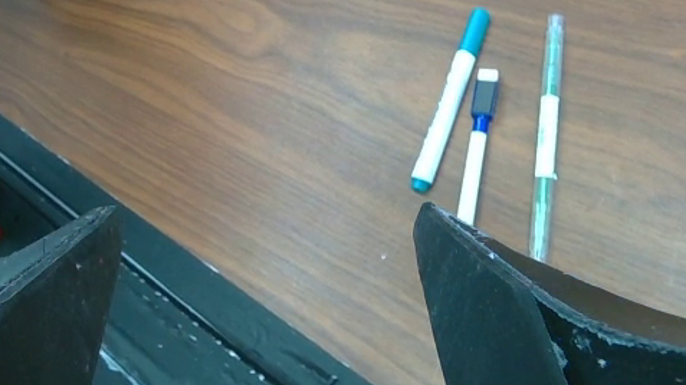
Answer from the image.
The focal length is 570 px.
Shifting the gripper to the camera's left: is that moving closer to the teal-ended pen at [478, 26]? -> no
If you cropped rows off the top of the photo one at a time, which of the teal-ended pen at [478, 26] or the green pen at [548, 124] would disappear first? -> the teal-ended pen
With the camera turning rightward, would whatever is at the centre of the current view leave the shot earlier or later than the teal-ended pen at [478, 26]? -> earlier
